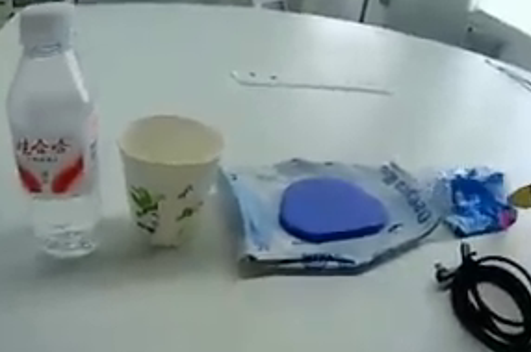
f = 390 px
[request] If a robot mixed up left and right and fetched what it thought was the left one of the paper cup and the blue disc in this image, which would it bring, the blue disc or the paper cup?
[reply] the blue disc
[request] If you spun the picture half a turn, which of the bottle located at column 52, row 113 or the blue disc would sit lower in the frame?
[reply] the bottle
[request] In a horizontally flipped copy of this photo, is the bottle located at column 52, row 113 to the right or left of the blue disc?
[reply] right
[request] Sorting the paper cup and the bottle located at column 52, row 113 by pixel x in descending order, which comes first, the paper cup or the bottle located at column 52, row 113?
[reply] the paper cup
[request] When rendering a z-buffer whose values increase with distance from the camera, which has the larger value, the blue disc or the bottle located at column 52, row 113?
[reply] the blue disc
